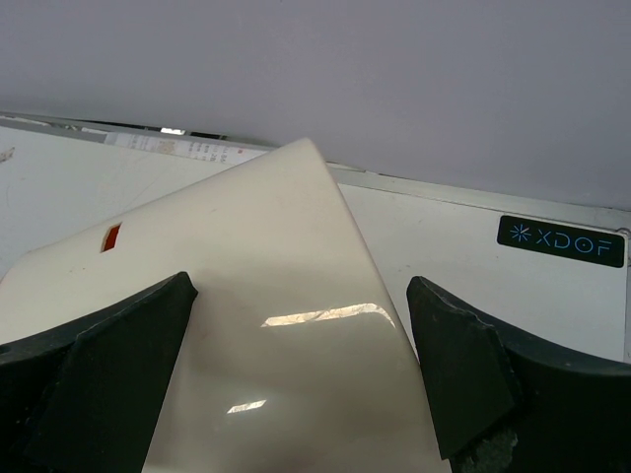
Question: Work out how far the spot at <509, 388> is from the camera's viewpoint. Tell me briefly.
Answer: About 7.5 cm.

Question: Depth-wise, the label at <562, 239> or the spot at <539, 63>: which comes first? Answer in a sentence.
Answer: It looks like the spot at <539, 63> is nearer.

Question: Camera distance of the spot at <508, 437>? Tell me briefly.
Answer: Somewhere near 7.6 cm.

Question: Next, the distance between the spot at <509, 388> and the label at <562, 239>. Tell me briefly.
Answer: Roughly 36.9 cm.

Question: I want to know how far the spot at <195, 45> is from the camera. Tell me briefly.
Answer: Somewhere near 38.7 cm.

Question: The spot at <120, 254> — depth? Answer in a sentence.
Answer: I'd say 17.0 cm.

Question: Tell me the distance between the camera and the spot at <379, 236>. Answer in a sentence.
Answer: That's 41.7 cm.

Question: How far into the scene is the spot at <273, 199>, counting from the camera? Answer in a sentence.
Answer: I'd estimate 16.6 cm.

